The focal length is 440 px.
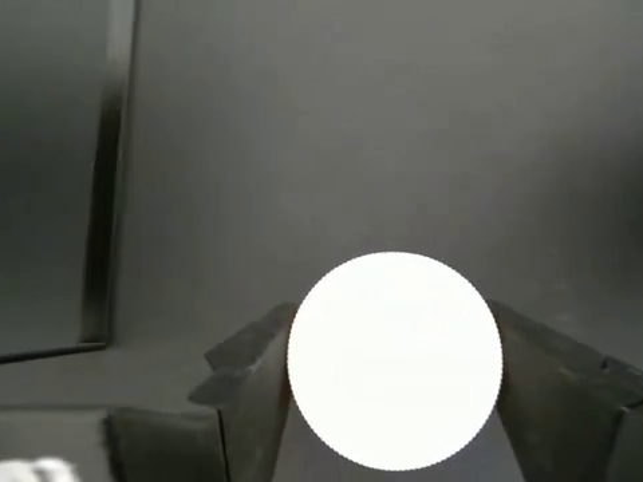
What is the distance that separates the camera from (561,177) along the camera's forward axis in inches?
6.44

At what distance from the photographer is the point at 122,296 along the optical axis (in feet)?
0.550

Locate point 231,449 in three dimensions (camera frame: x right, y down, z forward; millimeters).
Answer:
(-13, 30, 63)

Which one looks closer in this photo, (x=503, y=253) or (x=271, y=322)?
(x=271, y=322)

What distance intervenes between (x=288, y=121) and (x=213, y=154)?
0.108 feet

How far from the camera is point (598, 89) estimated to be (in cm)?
16.9

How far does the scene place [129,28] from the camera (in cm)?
19.0

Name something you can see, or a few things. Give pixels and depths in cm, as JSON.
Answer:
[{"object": "bottle", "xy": [394, 362], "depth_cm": 8.5}]

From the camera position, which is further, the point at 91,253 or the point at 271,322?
the point at 91,253

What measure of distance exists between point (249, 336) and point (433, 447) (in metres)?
0.041

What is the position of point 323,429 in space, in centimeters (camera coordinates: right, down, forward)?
(0.1, 3.6, 8.4)

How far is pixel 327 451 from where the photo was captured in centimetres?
15.2

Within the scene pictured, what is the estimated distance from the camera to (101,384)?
0.162 m

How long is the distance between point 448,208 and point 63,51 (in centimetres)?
17.5

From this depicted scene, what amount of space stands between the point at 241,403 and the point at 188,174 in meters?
0.127

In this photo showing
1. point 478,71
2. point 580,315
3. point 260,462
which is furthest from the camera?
point 478,71

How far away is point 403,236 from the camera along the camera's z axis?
16.4 cm

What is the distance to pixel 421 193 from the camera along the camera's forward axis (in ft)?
0.547
